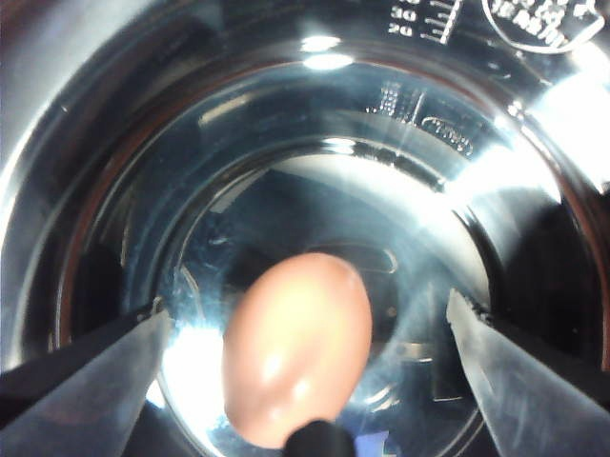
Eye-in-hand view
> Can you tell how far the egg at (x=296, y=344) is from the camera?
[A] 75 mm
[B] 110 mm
[B] 110 mm
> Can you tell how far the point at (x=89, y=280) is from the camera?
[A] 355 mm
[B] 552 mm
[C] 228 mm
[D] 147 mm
[D] 147 mm
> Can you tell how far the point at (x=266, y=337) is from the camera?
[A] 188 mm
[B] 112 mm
[B] 112 mm
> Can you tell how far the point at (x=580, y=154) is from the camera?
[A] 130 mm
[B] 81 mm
[A] 130 mm
